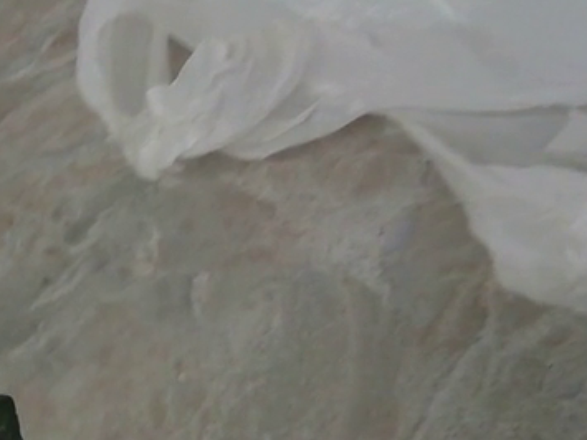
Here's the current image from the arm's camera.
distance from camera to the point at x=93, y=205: 334 millimeters
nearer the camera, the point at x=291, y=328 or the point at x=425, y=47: the point at x=291, y=328
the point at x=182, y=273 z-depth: 295 millimeters
